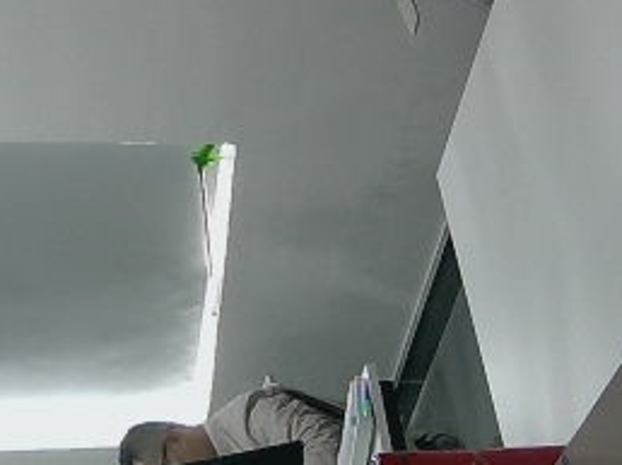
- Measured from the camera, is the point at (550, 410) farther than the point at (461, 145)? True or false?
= False
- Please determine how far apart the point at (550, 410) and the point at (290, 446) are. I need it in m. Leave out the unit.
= 0.85
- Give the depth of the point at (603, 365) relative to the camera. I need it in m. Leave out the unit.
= 1.18
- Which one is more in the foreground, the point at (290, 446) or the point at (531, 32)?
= point at (531, 32)
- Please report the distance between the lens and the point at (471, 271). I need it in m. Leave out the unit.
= 1.59
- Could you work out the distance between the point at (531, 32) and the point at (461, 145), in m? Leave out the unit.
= 0.30
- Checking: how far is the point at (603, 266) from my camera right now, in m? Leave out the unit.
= 1.17
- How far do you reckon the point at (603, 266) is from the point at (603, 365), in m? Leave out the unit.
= 0.10
